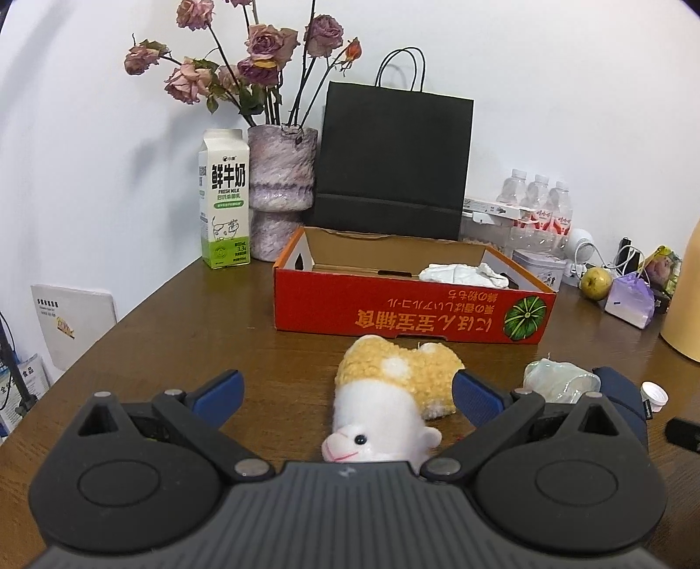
Depth estimate for the black paper bag located at (393, 162), please.
=> 0.510 m
What distance is the red cardboard box located at (411, 306) from the camera at?
=> 0.335 m
Range to the white cloth located at (464, 273)?
=> 0.386 m
Check which of the milk carton located at (224, 201) and pixel (516, 302) is farther from the camera.
=> The milk carton located at (224, 201)
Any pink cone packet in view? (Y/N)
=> N
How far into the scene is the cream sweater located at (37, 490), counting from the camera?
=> Cream sweater not found
